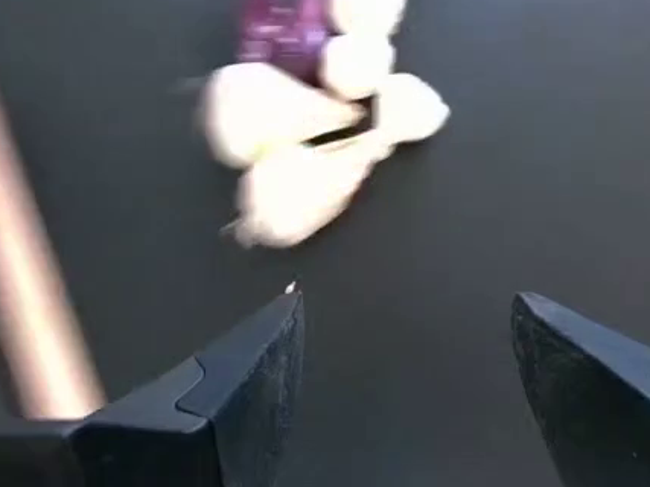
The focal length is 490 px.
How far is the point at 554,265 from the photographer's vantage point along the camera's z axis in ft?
0.800

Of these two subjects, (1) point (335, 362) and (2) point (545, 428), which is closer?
(2) point (545, 428)

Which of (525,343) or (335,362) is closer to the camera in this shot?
(525,343)

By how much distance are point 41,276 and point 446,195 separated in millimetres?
211

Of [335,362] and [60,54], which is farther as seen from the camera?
[60,54]

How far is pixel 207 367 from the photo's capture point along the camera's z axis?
0.241 feet

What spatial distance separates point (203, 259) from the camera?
261mm

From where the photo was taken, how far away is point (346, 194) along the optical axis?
0.777 ft

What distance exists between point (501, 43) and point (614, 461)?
0.832 ft

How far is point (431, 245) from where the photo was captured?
251 millimetres

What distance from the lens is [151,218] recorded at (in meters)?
0.267

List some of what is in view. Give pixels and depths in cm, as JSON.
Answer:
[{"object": "garlic bulbs", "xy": [300, 152], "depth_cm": 23.1}]

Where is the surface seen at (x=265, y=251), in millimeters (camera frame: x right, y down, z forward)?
(-30, 4, 258)

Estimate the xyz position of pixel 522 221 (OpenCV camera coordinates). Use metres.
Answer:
(0.103, -0.011, 0.249)

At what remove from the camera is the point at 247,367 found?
0.239ft

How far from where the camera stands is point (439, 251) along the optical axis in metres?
0.250

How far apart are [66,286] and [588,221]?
27.0 cm

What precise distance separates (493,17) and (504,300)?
16.0cm
